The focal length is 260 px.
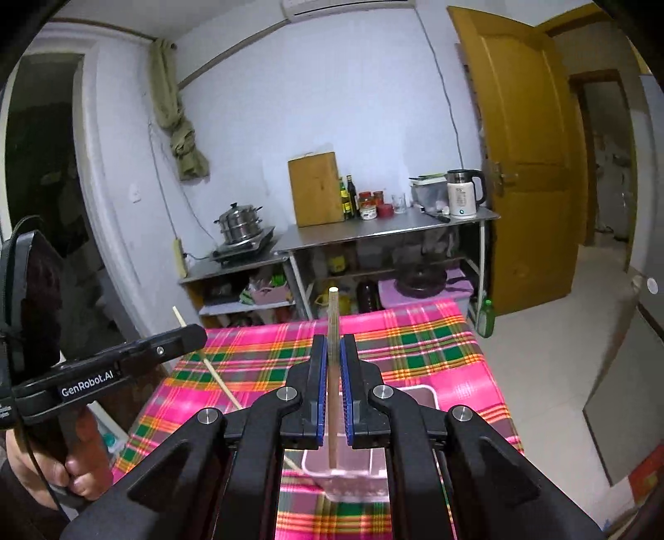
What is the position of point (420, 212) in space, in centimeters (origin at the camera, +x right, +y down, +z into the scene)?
(52.0, -38.5, 138.3)

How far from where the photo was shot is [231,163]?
5.046 ft

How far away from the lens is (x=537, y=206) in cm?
110.1

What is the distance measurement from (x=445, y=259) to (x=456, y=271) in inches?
4.27

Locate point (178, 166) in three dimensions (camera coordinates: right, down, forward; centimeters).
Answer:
(-105.8, -78.5, 142.1)

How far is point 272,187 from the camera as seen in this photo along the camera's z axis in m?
1.605

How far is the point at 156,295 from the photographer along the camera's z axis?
120.4 centimetres

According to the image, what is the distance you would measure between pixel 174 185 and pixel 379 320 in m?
1.550

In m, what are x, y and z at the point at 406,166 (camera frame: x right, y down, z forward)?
(0.474, -0.710, 1.449)

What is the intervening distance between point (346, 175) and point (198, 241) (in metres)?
1.099

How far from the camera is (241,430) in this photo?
6.5 centimetres

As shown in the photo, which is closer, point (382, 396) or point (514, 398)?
point (382, 396)

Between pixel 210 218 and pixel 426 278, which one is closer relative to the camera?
pixel 426 278

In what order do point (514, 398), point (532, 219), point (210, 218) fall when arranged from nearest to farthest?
point (514, 398)
point (532, 219)
point (210, 218)

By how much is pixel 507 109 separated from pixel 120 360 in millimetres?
1629

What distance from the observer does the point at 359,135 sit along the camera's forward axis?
1.406 m

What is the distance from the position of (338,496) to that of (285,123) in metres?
1.766

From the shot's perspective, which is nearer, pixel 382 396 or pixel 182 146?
pixel 382 396

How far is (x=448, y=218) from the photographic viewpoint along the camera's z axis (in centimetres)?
114.3

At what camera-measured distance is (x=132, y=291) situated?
1.082 meters

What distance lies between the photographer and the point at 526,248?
3.993 feet

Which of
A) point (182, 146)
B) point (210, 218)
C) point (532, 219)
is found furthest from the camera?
point (210, 218)

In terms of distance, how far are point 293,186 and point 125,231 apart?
1.066m
